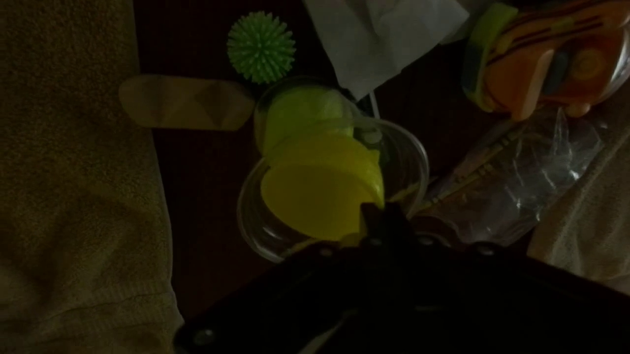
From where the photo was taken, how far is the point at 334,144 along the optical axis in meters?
0.17

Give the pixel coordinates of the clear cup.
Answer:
(412, 153)

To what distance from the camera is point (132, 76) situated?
0.21 m

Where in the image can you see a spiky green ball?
[261,48]

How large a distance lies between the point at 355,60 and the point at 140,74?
0.412 ft

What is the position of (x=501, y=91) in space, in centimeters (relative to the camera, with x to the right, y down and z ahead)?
(12.0, -5.8, 23.5)

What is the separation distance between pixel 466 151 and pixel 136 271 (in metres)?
0.31

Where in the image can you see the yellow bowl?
(313,199)

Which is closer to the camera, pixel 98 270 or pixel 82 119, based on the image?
pixel 82 119

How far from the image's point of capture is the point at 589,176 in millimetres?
370

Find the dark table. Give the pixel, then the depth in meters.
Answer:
(207, 211), 0.295 meters

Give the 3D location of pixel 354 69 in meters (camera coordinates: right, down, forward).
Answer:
(0.022, -0.067, 0.218)

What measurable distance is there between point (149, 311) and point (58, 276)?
0.10 meters

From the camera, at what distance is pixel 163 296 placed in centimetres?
34.3

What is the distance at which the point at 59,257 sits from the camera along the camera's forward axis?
0.901ft

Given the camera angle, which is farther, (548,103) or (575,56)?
(548,103)

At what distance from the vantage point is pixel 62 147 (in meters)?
0.22

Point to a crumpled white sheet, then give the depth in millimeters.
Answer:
[383, 42], 215 millimeters

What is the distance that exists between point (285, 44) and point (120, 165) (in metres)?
0.13

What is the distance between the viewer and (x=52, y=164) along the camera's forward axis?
8.87 inches

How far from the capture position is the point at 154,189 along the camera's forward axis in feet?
0.84

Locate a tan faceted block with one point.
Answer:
[187, 102]

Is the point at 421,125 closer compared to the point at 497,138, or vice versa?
the point at 421,125
